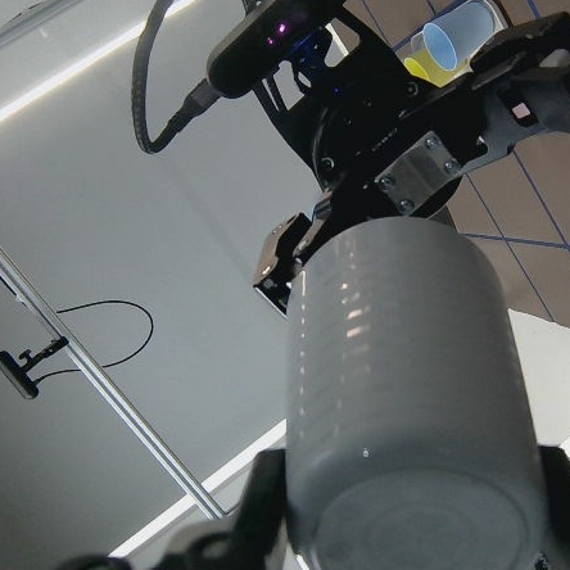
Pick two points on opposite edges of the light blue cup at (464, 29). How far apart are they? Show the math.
True size: about 10.4 cm
Opposite edges: (430, 53), (491, 12)
Apparent size = sqrt((491 - 430)^2 + (53 - 12)^2) = 73 px
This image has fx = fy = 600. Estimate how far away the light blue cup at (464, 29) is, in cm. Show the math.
Distance from the camera = focal length * true size / apparent size = 600 * 10.4 / 73 = 85.5 cm
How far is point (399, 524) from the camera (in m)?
0.128
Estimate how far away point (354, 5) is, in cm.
124.3
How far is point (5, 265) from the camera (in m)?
1.289
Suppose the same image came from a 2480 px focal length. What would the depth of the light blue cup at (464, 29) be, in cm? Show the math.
Distance from the camera = focal length * true size / apparent size = 2480 * 10.4 / 73 = 353.3 cm
